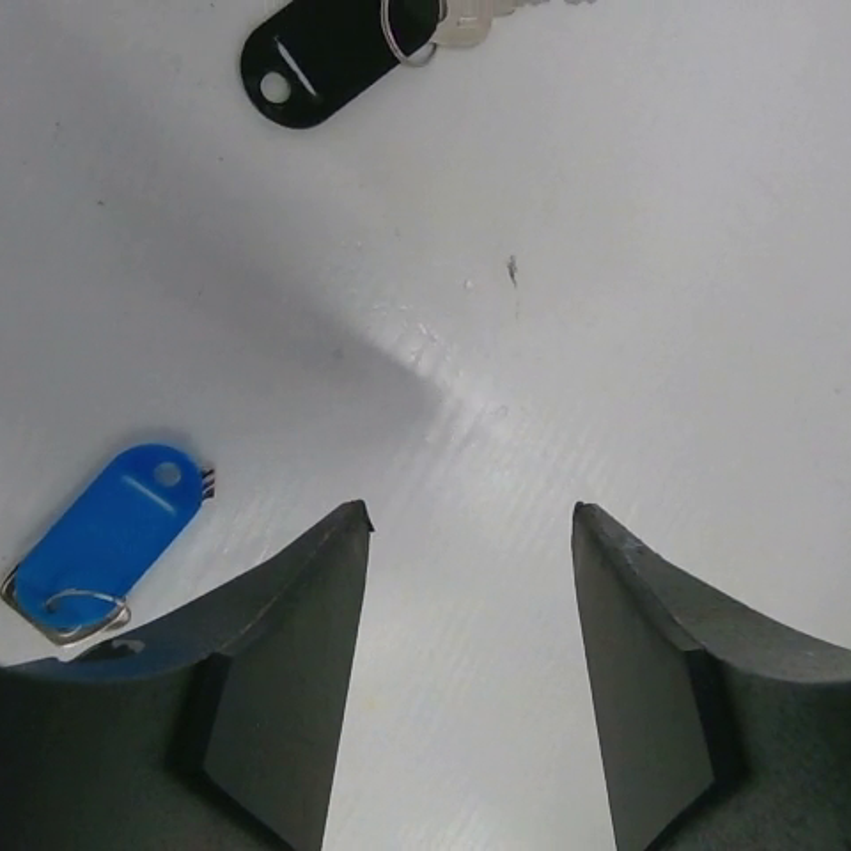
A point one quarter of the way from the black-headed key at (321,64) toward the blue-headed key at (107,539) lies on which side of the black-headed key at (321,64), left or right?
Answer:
left
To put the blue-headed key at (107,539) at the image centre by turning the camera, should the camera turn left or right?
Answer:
left
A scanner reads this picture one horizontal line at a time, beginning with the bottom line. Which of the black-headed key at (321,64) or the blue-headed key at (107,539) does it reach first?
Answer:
the blue-headed key
